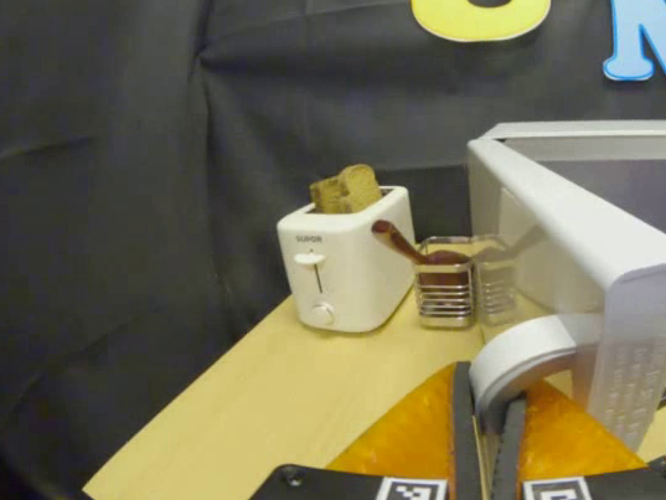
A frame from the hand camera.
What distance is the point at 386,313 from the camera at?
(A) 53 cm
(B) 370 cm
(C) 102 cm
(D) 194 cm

A

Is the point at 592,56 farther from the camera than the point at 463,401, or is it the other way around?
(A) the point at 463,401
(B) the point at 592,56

B

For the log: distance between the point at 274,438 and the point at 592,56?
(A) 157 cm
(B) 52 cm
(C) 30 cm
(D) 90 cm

D

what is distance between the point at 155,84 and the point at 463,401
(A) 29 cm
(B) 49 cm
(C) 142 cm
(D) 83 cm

D

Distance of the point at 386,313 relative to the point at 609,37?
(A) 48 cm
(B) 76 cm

B

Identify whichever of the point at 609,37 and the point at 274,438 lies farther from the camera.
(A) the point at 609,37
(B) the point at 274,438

A

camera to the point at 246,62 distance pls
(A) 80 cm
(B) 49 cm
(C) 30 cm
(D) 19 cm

A

